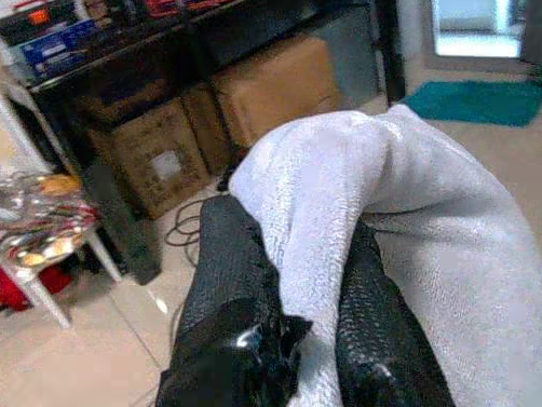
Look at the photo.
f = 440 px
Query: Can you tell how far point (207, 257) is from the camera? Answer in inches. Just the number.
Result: 2.9
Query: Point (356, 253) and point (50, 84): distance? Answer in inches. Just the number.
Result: 45.0
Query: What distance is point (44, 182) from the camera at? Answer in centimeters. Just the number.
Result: 124.3
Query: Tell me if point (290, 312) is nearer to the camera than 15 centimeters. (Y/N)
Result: Y
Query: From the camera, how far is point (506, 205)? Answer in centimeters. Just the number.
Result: 12.3
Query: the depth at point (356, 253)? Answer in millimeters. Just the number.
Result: 71
